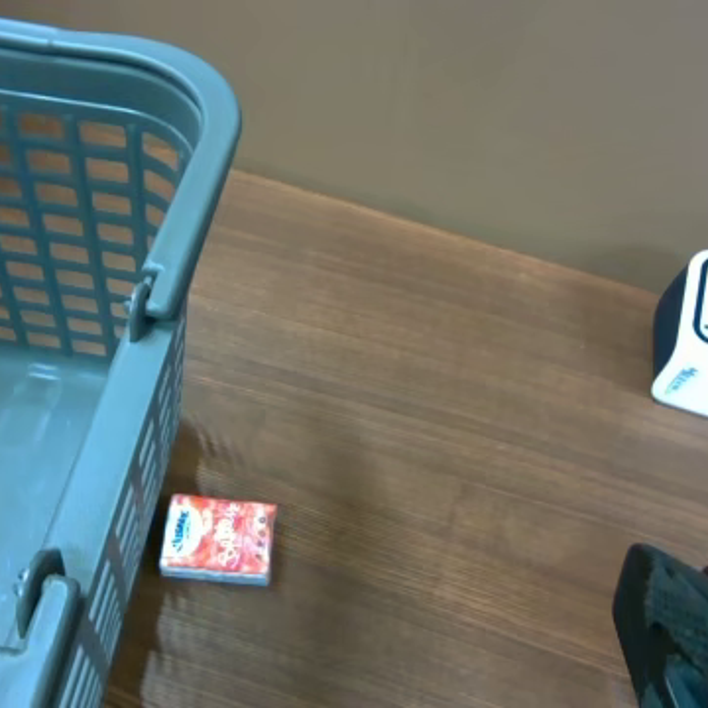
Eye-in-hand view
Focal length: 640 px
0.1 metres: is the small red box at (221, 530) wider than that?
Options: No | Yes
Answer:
No
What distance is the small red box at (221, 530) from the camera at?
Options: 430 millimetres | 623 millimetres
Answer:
430 millimetres
